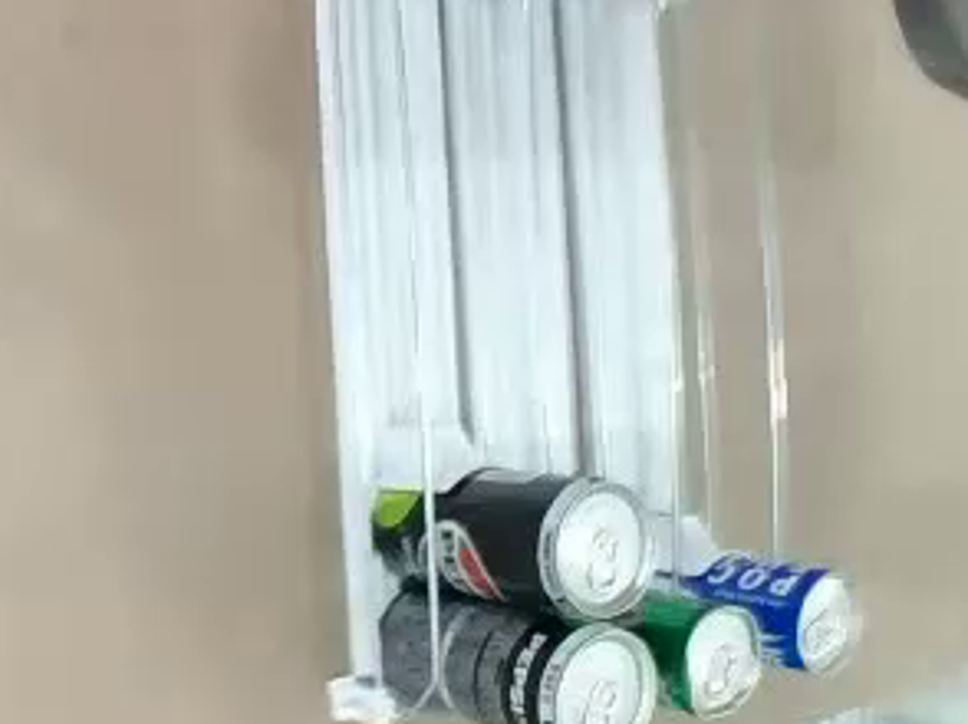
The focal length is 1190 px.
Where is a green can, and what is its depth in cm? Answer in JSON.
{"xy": [702, 643], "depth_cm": 50.6}
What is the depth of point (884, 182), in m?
0.799
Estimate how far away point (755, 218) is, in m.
0.717
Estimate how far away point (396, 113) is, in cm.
54.9
